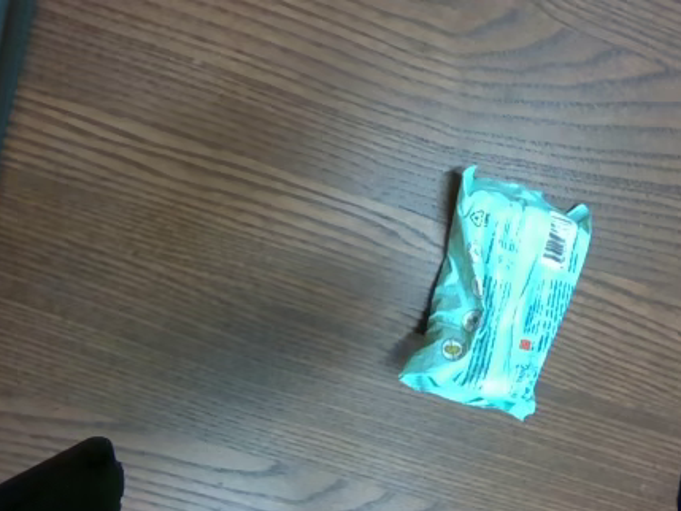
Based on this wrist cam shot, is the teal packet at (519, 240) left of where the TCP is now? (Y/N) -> N.
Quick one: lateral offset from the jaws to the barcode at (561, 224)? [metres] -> right by 0.099
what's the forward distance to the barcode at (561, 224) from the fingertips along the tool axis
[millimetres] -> 190
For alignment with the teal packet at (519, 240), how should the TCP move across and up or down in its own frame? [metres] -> right by 0.075, then down by 0.024
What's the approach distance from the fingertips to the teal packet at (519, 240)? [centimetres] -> 18.2
